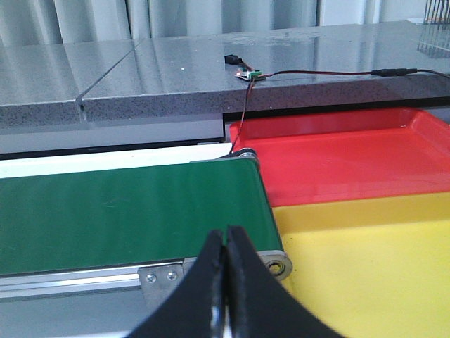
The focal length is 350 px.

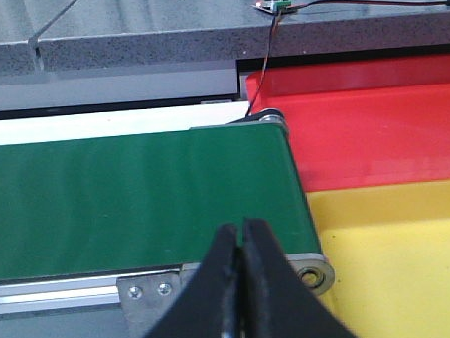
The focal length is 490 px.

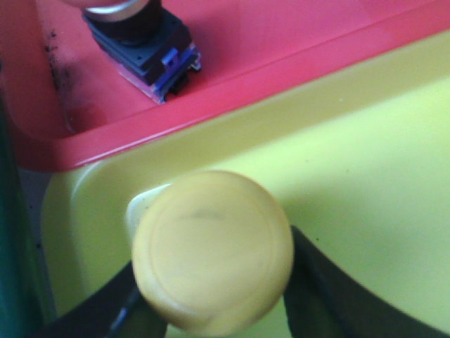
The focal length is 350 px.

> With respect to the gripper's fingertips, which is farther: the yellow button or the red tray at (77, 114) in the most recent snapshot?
The red tray.
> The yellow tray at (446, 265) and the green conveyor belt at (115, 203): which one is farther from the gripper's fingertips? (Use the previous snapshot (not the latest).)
The yellow tray.
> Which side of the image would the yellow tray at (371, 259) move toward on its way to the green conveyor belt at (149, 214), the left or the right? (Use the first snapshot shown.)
Left.
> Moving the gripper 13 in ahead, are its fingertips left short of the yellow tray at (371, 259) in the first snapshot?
No.
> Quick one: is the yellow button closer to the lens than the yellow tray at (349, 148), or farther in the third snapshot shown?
Closer.
